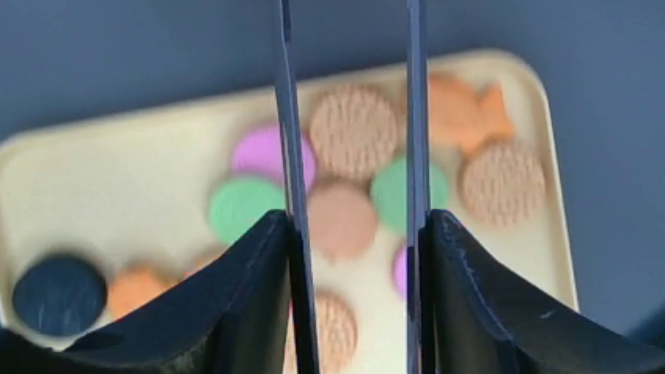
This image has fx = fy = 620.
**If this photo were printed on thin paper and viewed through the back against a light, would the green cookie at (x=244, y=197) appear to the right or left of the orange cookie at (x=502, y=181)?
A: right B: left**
A

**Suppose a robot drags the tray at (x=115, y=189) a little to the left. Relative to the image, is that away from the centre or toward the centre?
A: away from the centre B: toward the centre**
A

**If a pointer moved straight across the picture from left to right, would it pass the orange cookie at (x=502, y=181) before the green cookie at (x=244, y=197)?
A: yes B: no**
B

